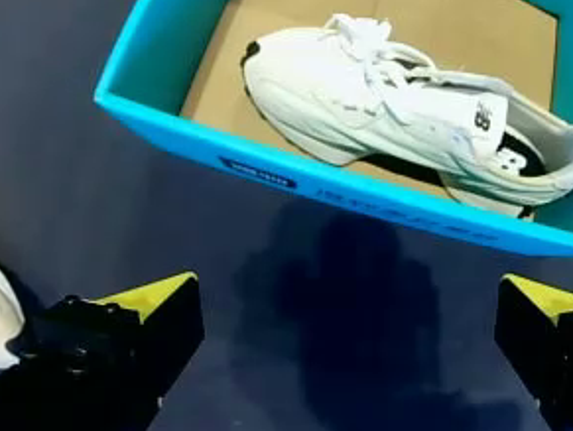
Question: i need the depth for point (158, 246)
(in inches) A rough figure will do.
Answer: 14 inches

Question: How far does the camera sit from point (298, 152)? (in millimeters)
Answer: 363 millimeters

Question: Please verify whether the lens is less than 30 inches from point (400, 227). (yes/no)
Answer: yes

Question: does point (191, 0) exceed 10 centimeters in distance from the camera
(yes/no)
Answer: yes

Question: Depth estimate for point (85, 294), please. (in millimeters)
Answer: 368 millimeters

